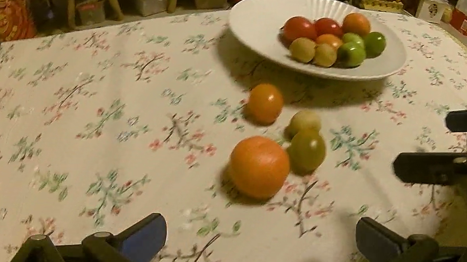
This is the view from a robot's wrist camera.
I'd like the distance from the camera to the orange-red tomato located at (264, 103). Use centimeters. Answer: 24.4 centimeters.
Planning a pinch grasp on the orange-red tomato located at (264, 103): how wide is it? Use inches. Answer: 1.2 inches.
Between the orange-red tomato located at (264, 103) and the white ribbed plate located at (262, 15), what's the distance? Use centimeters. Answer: 16.2 centimeters.
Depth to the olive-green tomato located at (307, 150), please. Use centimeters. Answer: 21.6 centimeters.
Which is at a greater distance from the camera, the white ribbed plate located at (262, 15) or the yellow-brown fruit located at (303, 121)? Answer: The white ribbed plate.
